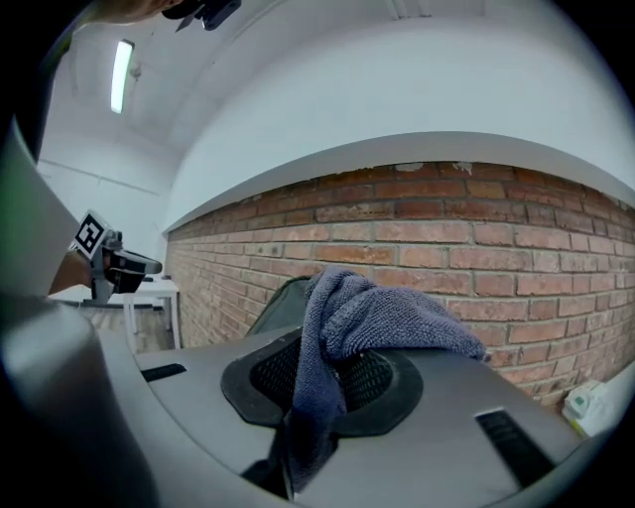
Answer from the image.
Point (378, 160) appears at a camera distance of 12.6 inches.
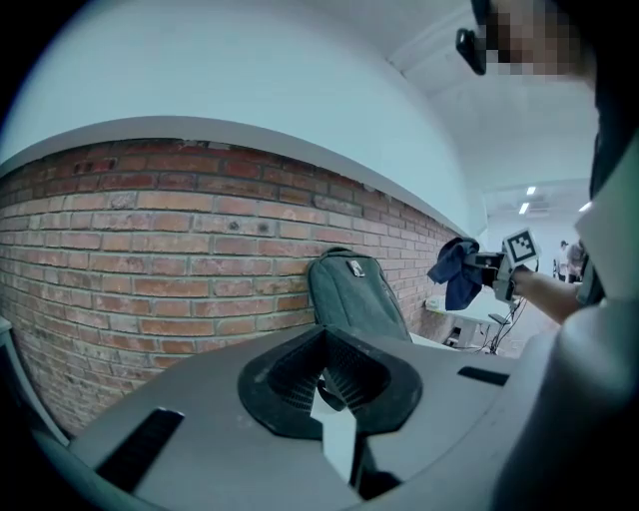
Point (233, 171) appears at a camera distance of 14.7 inches.
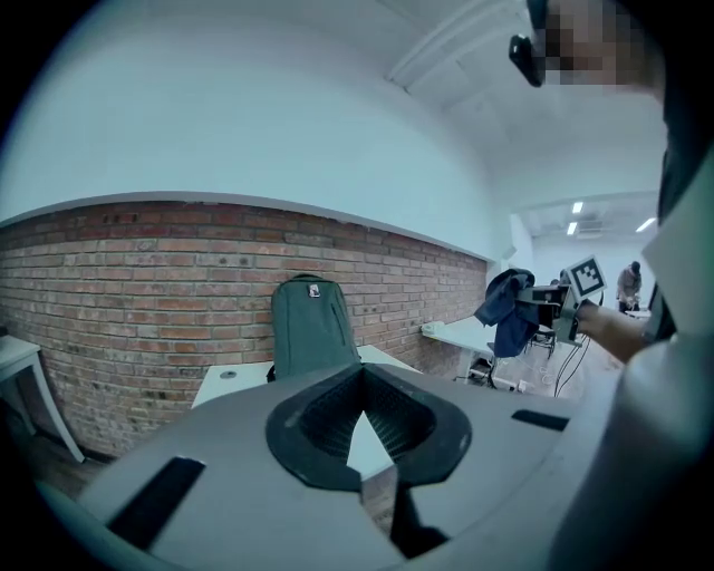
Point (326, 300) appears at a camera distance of 25.6 inches.
